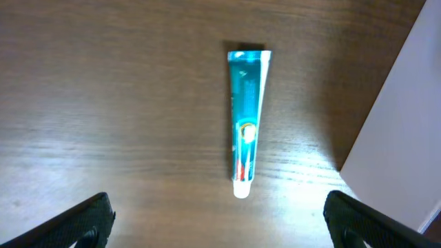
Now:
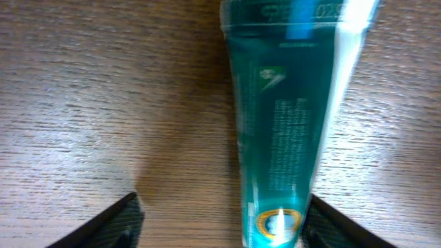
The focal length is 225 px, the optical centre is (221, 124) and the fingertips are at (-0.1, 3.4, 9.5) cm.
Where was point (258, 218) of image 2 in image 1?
[239, 129]
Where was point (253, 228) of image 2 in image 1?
[236, 133]
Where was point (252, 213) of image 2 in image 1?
[236, 125]
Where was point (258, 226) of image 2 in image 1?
[239, 133]
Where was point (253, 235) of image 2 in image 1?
[238, 138]
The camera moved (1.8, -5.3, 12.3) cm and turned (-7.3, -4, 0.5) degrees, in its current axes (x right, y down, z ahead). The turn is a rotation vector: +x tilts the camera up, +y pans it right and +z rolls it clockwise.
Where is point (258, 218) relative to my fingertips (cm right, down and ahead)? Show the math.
Match in image 1: (239, 129)
Lens distortion: small
Without the rotation = (239, 129) rotated by (7.3, 4, -0.5) degrees = (255, 100)
Parallax in y = 100 - 218 = -118 px
Pixels from centre = 100 - 124 = -24 px
Depth = (focal length * move down - pixels from centre * move ahead) / parallax = (225 * (-5.3) - (-24) * 12.3) / (-118) = (-1192.5 - (-295.2)) / (-118) = -897.3 / (-118) = 7.6 cm
Right of the camera = (x - centre x) * depth / focal length = (258 - 221) * 7.6 / 225 = 1.2 cm
Down from the camera = (y - centre y) * depth / focal length = (218 - 124) * 7.6 / 225 = 3.2 cm
Offset = (right, down, depth) - fingertips = (1.2, 3.2, 7.6) - (-0.1, 3.4, 9.5) = (1.3, -0.2, -1.9) cm
Is that point where the fingertips would close? maybe
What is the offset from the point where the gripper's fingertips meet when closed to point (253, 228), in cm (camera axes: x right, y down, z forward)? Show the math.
Match in image 1: (236, 133)
Lens distortion: small
Without the rotation = (236, 133) rotated by (7.3, 4, -0.5) degrees = (252, 104)
Parallax in y = 104 - 228 = -124 px
Pixels from centre = 104 - 124 = -20 px
Depth = (focal length * move down - pixels from centre * move ahead) / parallax = (225 * (-5.3) - (-20) * 12.3) / (-124) = (-1192.5 - (-246)) / (-124) = -946.5 / (-124) = 7.6 cm
Right of the camera = (x - centre x) * depth / focal length = (253 - 221) * 7.6 / 225 = 1.1 cm
Down from the camera = (y - centre y) * depth / focal length = (228 - 124) * 7.6 / 225 = 3.5 cm
Offset = (right, down, depth) - fingertips = (1.1, 3.5, 7.6) - (-0.1, 3.4, 9.5) = (1.2, 0.1, -1.9) cm
Is that point where the fingertips would close? yes
